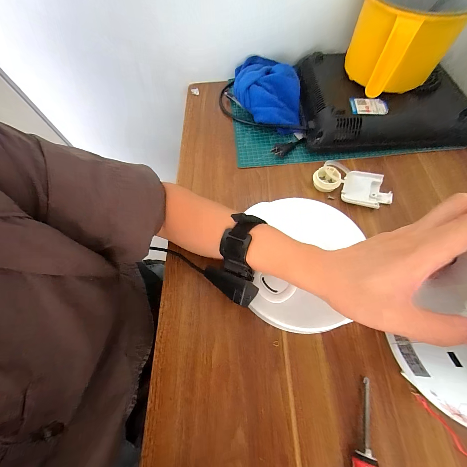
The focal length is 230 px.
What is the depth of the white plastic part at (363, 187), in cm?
40.7
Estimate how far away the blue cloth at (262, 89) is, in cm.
50.2
